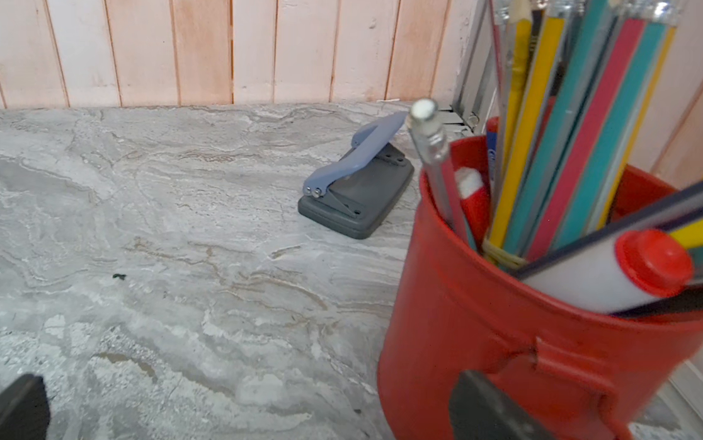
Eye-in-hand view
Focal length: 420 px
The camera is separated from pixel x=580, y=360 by 15 centimetres.
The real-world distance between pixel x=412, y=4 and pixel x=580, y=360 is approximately 41 centimetres.
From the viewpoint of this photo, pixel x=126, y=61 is 44 centimetres away.
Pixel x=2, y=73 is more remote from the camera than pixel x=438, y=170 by 26 centimetres.
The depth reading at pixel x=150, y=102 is 48 centimetres.
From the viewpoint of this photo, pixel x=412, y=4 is 47 centimetres away.
